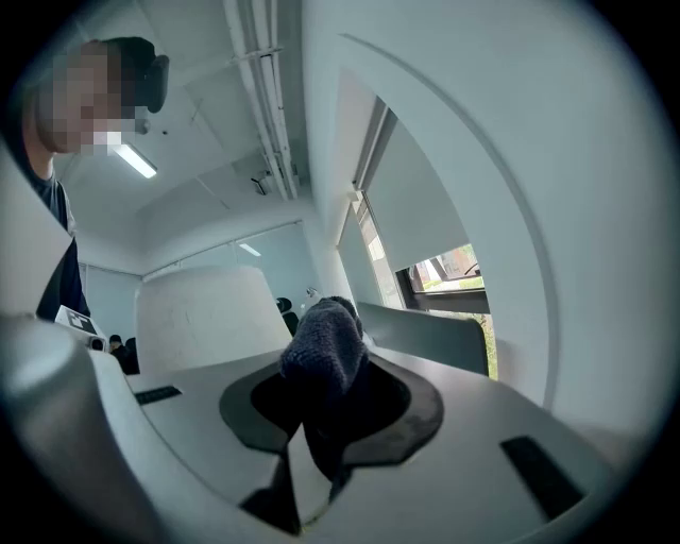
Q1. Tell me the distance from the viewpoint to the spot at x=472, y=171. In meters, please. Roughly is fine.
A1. roughly 0.18 m

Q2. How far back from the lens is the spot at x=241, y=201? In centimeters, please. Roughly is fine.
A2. roughly 275 cm

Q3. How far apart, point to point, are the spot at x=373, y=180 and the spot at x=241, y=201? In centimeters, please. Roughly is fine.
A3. roughly 294 cm

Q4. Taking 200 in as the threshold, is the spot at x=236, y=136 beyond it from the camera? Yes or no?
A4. no

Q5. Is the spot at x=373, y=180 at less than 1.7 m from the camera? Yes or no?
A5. yes

